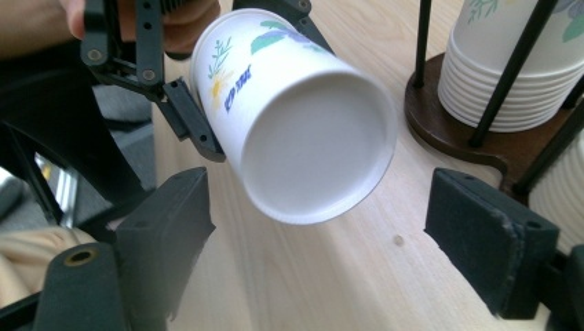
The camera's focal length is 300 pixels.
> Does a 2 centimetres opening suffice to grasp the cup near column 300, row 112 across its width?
Nope.
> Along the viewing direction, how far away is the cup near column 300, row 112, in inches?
Around 3.3 inches.
